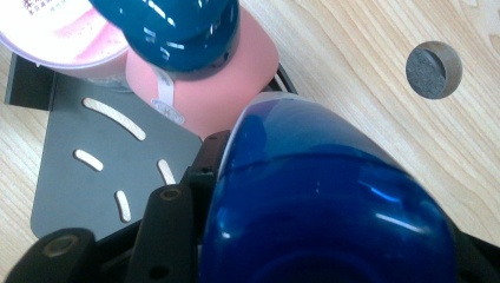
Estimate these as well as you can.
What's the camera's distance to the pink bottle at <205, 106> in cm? 11.0 centimeters
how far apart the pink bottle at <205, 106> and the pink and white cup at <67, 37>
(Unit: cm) 8.7 centimeters
